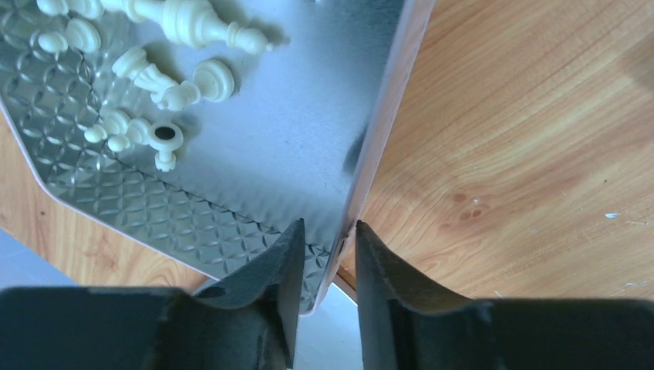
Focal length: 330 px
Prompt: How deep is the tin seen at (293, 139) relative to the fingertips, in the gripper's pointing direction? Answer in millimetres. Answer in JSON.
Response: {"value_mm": 40}

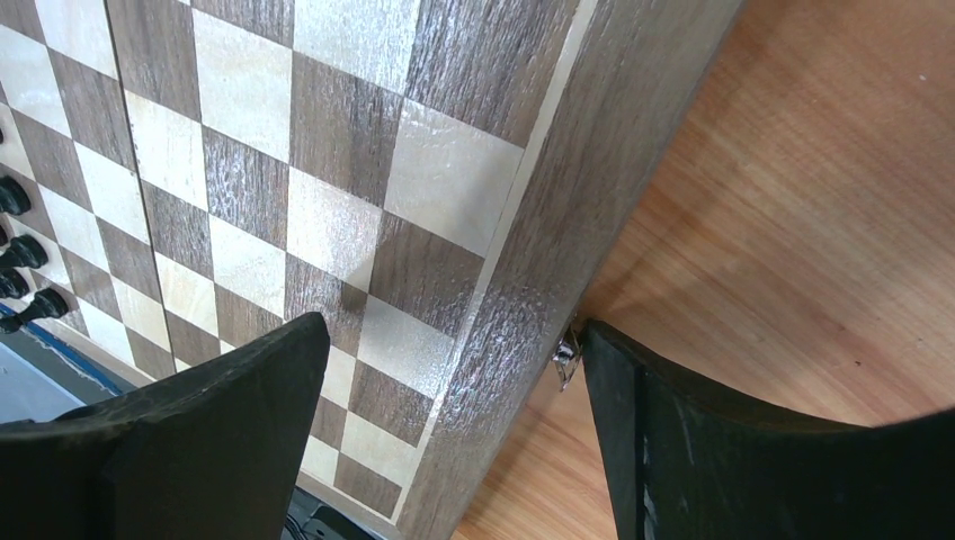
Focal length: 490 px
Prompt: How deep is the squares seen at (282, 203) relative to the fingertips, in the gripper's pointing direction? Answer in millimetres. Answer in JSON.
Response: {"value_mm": 25}

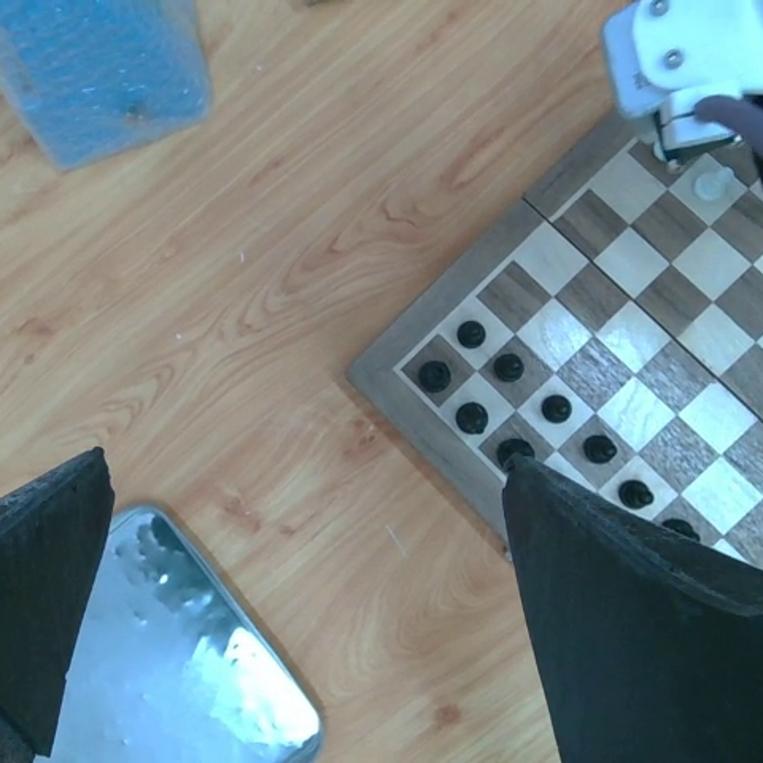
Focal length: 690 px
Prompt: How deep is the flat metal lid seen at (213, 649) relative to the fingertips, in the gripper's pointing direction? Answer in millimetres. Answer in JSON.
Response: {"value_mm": 58}

